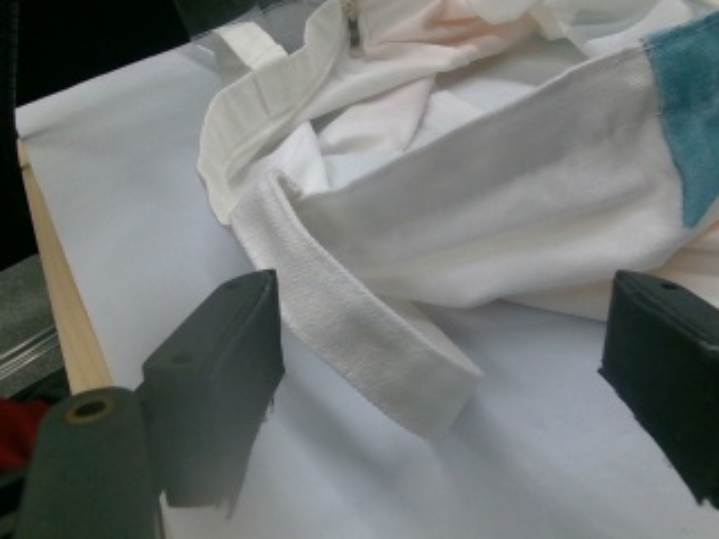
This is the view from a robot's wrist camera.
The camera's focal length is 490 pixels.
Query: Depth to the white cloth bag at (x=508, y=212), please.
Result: I'd estimate 15.7 centimetres.
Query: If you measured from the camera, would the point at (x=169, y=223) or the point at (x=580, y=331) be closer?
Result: The nearer one is the point at (x=580, y=331).
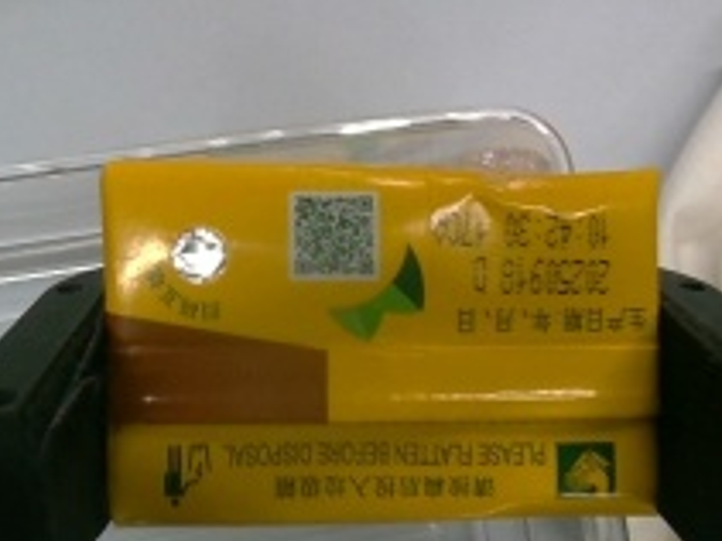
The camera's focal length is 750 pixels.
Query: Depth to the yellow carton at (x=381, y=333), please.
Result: I'd estimate 8.2 centimetres.
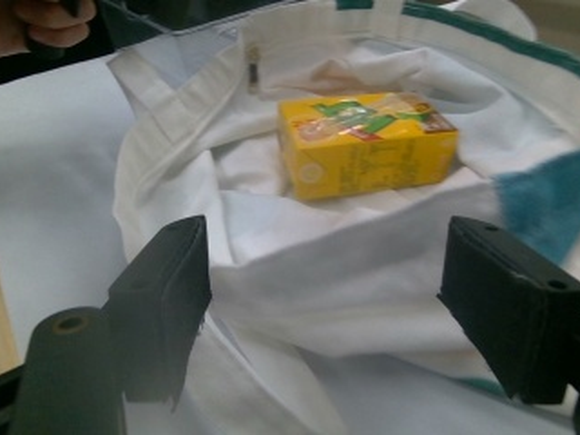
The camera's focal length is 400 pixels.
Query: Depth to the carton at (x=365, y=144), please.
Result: I'd estimate 24.1 centimetres.
